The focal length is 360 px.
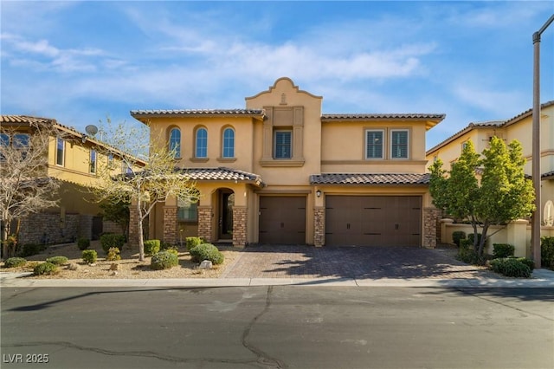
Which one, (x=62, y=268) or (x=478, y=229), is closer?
(x=62, y=268)

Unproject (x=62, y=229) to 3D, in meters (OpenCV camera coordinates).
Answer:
(-12.07, 2.56, 20.30)

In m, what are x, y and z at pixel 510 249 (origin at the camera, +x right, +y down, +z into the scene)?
(9.15, 2.53, 14.12)

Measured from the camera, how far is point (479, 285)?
35.6 ft

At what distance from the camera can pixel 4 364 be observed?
530cm

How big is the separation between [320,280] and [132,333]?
631 centimetres

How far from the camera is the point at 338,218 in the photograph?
59.9 feet

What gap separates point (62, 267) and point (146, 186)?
405 centimetres

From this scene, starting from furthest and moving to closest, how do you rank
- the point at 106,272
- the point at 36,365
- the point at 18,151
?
the point at 18,151 → the point at 106,272 → the point at 36,365

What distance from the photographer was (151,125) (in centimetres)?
1850

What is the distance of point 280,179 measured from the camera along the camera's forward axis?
18688 millimetres

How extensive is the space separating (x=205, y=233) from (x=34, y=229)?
928 centimetres

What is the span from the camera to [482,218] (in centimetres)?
1339

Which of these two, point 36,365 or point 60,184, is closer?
point 36,365

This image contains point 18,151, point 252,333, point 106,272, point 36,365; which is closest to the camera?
point 36,365

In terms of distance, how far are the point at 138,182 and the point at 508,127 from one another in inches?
874

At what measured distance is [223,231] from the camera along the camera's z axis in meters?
20.0

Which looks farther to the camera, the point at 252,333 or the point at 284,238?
the point at 284,238

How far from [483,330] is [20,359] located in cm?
777

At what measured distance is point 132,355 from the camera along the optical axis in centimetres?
548

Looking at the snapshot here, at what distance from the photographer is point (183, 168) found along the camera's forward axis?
17.3m

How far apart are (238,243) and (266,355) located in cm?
1139

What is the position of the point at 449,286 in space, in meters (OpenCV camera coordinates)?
(5.17, 3.04, 10.78)
